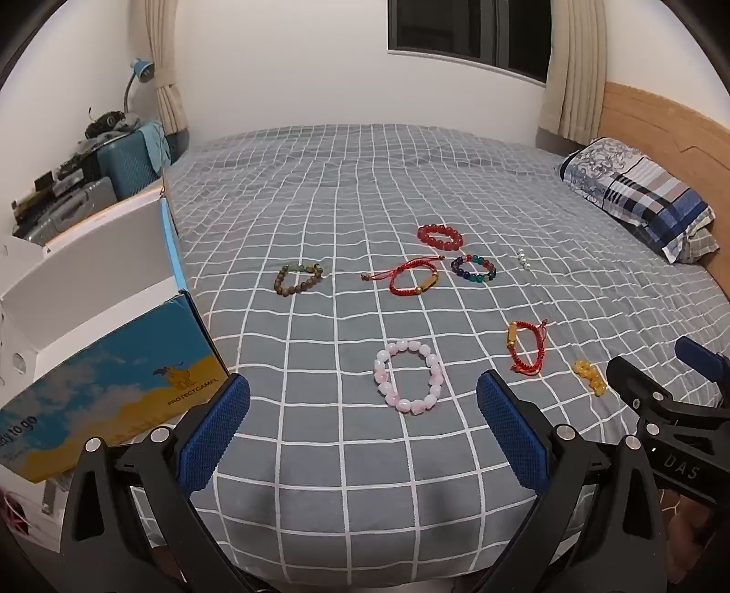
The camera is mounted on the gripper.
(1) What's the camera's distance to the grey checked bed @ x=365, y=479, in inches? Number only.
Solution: 6.7
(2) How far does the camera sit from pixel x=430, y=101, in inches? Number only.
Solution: 38.7
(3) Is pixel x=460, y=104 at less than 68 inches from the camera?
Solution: Yes
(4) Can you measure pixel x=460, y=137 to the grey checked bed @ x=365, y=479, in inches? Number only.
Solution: 48.0
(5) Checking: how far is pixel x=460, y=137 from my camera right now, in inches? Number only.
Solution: 38.9
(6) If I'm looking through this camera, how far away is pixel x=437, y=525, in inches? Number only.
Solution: 5.6
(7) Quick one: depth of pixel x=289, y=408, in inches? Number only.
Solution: 8.5
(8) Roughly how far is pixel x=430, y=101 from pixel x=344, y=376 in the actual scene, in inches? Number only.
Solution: 48.6
